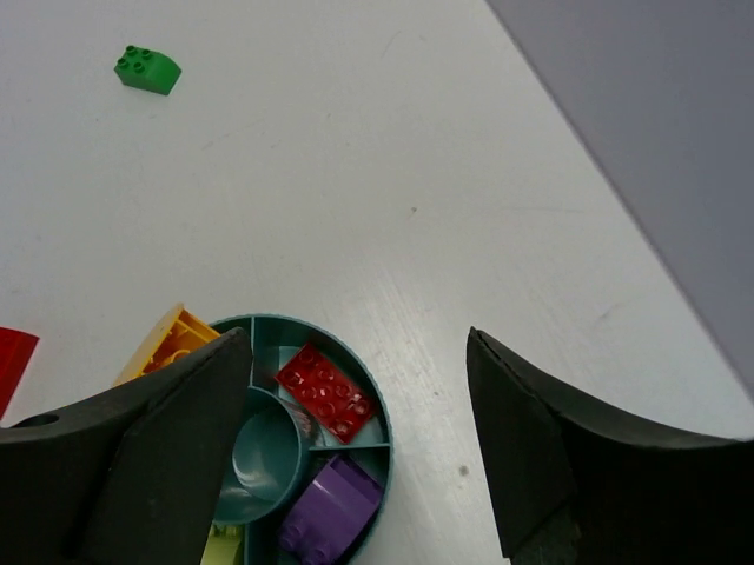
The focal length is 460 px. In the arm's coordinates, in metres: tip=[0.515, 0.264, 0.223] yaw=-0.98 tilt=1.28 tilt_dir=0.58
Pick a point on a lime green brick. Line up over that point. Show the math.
Lime green brick: at (145, 70)
Spot straight below the gripper: (360, 409)
Gap right in the picture ≈ -0.206 m
Gap up in the picture ≈ 0.307 m
Picture right, in the arm's axes = (cos(yaw), sin(yaw)) = (cos(-0.98), sin(-0.98)) = (0.557, -0.830)
Picture up, in the arm's axes = (-sin(yaw), cos(yaw)) = (0.830, 0.557)
Move = gap right * picture right + gap up * picture up = -0.206 * (0.557, -0.830) + 0.307 * (0.830, 0.557) = (0.140, 0.342) m
Target = tip + move = (0.515, 0.264) + (0.140, 0.342) = (0.655, 0.606) m
Distance to move = sqrt(0.140^2 + 0.342^2) = 0.370 m
Lined up before the move (within 0.02 m)? 0.370 >= 0.02, so no
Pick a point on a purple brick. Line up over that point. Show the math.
Purple brick: at (342, 499)
Spot straight below the gripper: (360, 409)
Gap right in the picture ≈ -0.007 m
Gap up in the picture ≈ -0.050 m
Picture right, in the arm's axes = (cos(yaw), sin(yaw)) = (cos(-0.98), sin(-0.98)) = (0.557, -0.830)
Picture up, in the arm's axes = (-sin(yaw), cos(yaw)) = (0.830, 0.557)
Move = gap right * picture right + gap up * picture up = -0.007 * (0.557, -0.830) + (-0.050) * (0.830, 0.557) = (-0.045, -0.022) m
Target = tip + move = (0.515, 0.264) + (-0.045, -0.022) = (0.470, 0.242) m
Distance to move = sqrt((-0.045)^2 + (-0.022)^2) = 0.050 m
Lined up before the move (within 0.02 m)? 0.050 >= 0.02, so no
